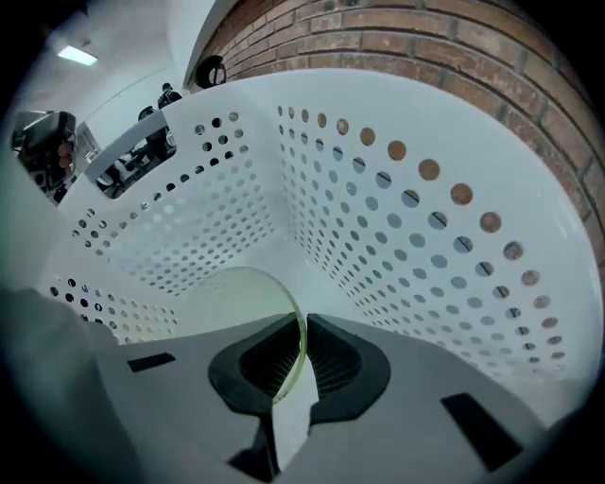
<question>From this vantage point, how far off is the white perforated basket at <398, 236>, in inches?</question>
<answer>2.8 inches.</answer>
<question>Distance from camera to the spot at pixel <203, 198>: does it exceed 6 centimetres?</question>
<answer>Yes.</answer>
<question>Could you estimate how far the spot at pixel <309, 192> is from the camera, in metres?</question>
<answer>0.121 metres.</answer>
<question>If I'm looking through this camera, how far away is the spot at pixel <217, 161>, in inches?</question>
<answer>4.4 inches.</answer>
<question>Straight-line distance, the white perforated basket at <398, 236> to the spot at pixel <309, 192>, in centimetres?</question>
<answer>8.1 centimetres.</answer>
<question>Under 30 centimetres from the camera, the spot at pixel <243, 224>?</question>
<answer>Yes.</answer>
